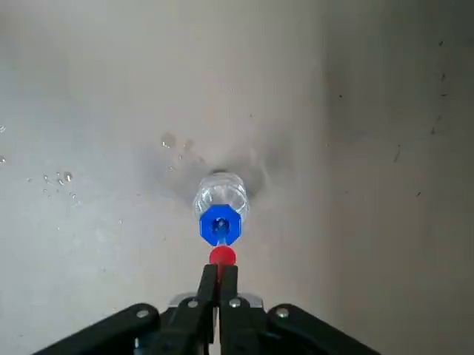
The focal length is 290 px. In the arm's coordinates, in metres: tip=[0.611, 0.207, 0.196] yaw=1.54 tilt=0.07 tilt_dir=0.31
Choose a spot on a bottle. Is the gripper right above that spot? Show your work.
Bottle: at (221, 201)
Where the gripper would land: (225, 224)
Error right in the image ≈ -0.003 m
Error up in the image ≈ 0.014 m
Image right, in the arm's axes = (cos(yaw), sin(yaw)) = (cos(1.54), sin(1.54)) = (0.031, 1.000)
Image up, in the arm's axes = (-sin(yaw), cos(yaw)) = (-1.000, 0.031)
Move = error right × image right + error up × image up = -0.003 × (0.031, 1.000) + 0.014 × (-1.000, 0.031) = (-0.014, -0.003) m
Goal = tip + move = (0.611, 0.207) + (-0.014, -0.003) = (0.597, 0.204) m
Distance to move = √((-0.014)² + (-0.003)²) = 0.014 m
Lined up (within 0.02 m)? 0.014 < 0.02, so yes
